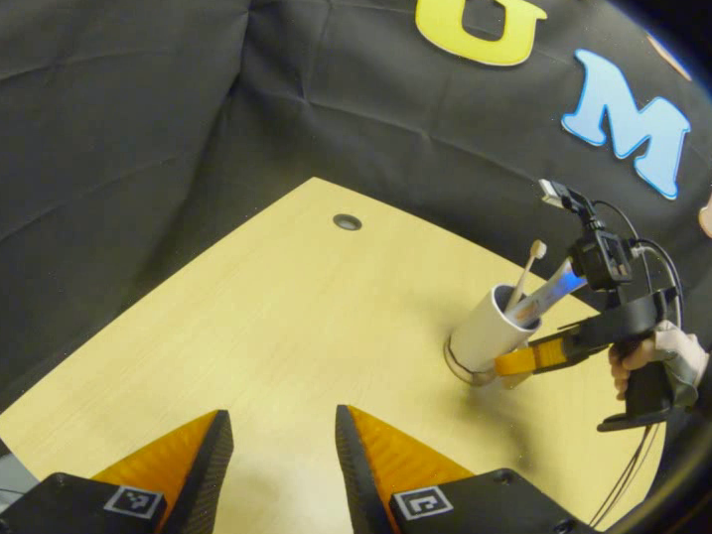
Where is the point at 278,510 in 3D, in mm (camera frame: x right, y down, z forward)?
(-51, 250, 197)

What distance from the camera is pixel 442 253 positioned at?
63.4cm

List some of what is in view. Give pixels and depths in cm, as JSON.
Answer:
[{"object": "round coaster", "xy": [458, 375], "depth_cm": 38.8}, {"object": "bench", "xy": [279, 330], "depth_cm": 36.8}, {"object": "cup", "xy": [485, 330], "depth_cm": 36.4}]

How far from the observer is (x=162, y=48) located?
19.87 inches

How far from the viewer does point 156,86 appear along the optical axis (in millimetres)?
570

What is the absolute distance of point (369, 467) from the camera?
0.09m

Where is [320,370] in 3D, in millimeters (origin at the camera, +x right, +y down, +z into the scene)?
(-37, 134, 339)

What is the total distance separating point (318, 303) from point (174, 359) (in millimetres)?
206

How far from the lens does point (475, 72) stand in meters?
0.65

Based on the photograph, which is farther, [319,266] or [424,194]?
[424,194]

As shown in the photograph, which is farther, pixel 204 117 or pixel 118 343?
pixel 204 117

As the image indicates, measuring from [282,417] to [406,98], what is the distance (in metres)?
0.87

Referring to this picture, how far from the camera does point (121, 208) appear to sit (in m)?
0.68

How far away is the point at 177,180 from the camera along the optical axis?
0.82 m

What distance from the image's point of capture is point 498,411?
35.6 cm

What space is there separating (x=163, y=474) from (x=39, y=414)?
28.6cm

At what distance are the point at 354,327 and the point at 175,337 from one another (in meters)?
0.23

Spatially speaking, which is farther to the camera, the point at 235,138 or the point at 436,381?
the point at 235,138
